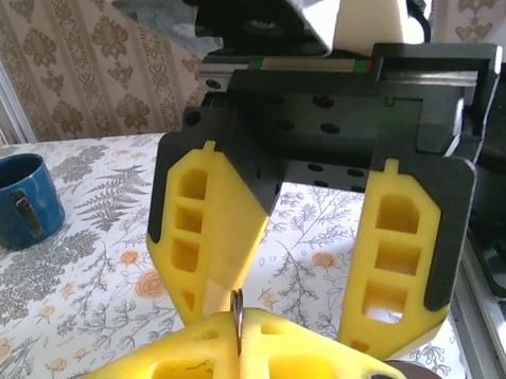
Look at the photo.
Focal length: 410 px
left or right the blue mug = left
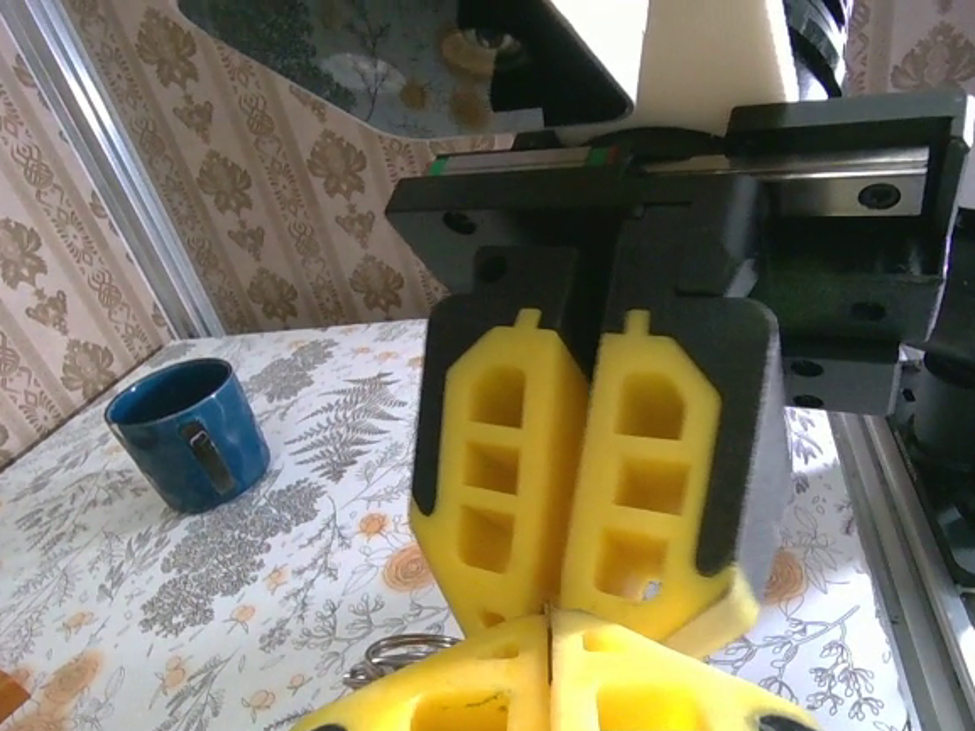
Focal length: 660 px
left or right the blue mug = left
